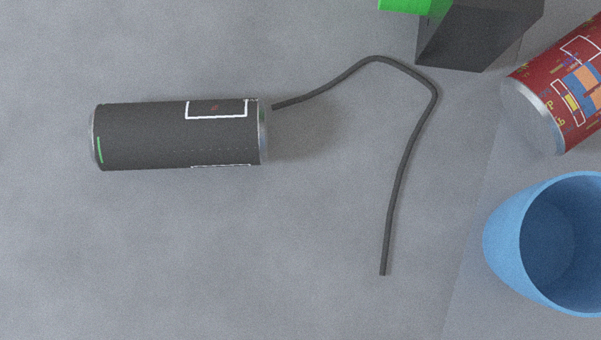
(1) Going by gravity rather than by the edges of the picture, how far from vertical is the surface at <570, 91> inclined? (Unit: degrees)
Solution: 89°.
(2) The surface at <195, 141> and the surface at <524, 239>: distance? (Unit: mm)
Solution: 272 mm.
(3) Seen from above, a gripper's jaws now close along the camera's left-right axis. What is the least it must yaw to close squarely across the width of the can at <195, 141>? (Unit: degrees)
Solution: 89°.
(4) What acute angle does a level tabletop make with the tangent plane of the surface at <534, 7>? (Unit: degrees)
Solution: 0°.
